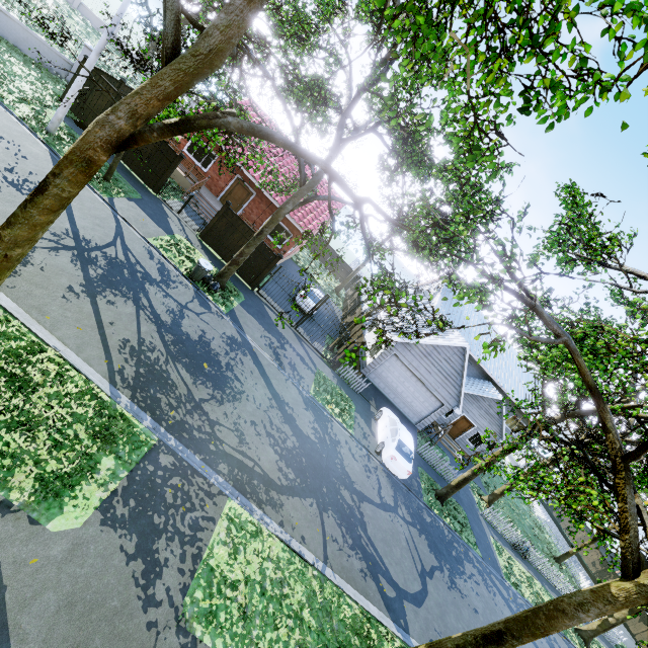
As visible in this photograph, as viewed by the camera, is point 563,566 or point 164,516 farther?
point 563,566

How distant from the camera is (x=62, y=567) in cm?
505

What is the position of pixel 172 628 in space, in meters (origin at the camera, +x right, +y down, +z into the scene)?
(-2.60, 5.22, 5.55)

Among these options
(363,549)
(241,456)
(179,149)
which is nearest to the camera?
(241,456)

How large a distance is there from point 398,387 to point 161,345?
15521 millimetres

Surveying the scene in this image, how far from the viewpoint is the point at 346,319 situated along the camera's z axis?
27.1 meters

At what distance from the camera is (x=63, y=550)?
17.0 feet

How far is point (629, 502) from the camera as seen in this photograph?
6.19m

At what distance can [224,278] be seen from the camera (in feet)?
50.7

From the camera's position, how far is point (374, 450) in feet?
53.9

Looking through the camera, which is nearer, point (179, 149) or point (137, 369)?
point (137, 369)

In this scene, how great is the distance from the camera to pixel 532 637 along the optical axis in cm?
622

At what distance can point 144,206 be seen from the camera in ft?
50.9

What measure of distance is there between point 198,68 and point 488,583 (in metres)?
22.3

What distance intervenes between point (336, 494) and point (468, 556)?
390 inches

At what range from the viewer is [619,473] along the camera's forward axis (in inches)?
251

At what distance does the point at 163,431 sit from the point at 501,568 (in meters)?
20.7

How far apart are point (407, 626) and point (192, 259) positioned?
16.2 metres

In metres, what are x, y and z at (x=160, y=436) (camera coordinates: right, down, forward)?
(-4.04, 2.79, 8.01)

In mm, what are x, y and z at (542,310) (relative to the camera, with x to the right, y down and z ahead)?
(4825, -302, 7164)

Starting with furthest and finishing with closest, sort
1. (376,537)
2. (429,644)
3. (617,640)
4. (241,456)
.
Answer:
(617,640), (376,537), (241,456), (429,644)

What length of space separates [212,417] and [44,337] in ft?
15.0

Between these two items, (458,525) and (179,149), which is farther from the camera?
(179,149)
